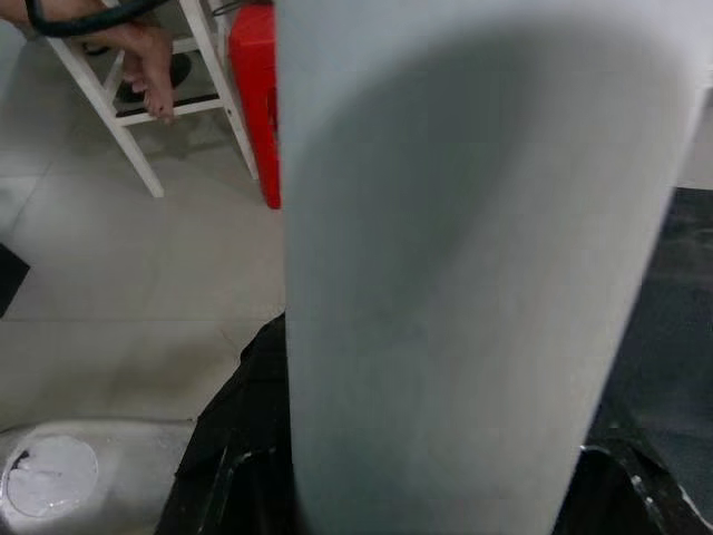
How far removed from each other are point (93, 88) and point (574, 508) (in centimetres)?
121.8

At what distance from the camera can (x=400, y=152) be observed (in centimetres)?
4.5

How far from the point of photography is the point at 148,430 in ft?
1.294

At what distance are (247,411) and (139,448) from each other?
38.2 centimetres

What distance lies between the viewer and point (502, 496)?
0.055 metres

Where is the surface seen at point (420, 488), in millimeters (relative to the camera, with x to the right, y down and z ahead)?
(8, 27, 55)

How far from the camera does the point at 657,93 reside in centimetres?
4.3

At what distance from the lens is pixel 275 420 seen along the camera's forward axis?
0.064m

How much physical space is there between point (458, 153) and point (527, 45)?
0.011 m

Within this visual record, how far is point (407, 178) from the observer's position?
0.046 m

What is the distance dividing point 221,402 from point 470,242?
4.5cm

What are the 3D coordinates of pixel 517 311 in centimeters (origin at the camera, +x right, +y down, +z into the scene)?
(1.8, 0.5, 5.1)

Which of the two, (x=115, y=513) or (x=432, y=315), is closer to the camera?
(x=432, y=315)

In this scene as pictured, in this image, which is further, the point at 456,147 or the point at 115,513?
the point at 115,513

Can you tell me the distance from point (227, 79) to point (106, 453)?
2.976 ft

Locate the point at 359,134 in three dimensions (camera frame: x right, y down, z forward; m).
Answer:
(0.000, -0.013, 0.046)

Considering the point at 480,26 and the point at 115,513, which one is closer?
the point at 480,26

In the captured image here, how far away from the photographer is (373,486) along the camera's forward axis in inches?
2.19

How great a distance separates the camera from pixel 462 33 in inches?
1.58

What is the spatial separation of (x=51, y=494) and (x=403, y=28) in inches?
15.95

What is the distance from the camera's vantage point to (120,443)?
0.371 metres
